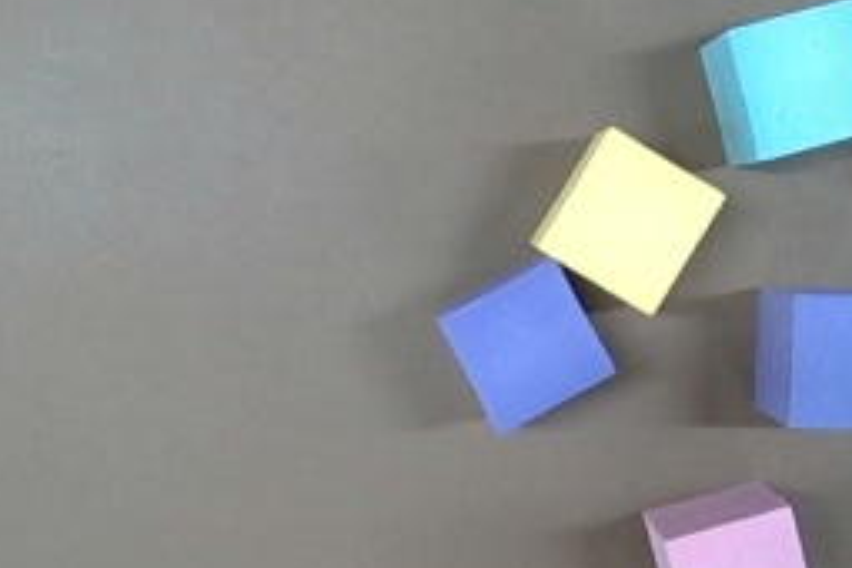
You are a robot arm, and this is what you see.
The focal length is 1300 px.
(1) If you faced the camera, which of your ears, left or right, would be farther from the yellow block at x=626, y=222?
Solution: right
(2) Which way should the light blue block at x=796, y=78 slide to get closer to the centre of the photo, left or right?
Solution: left
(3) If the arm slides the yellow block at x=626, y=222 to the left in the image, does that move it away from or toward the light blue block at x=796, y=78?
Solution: away from
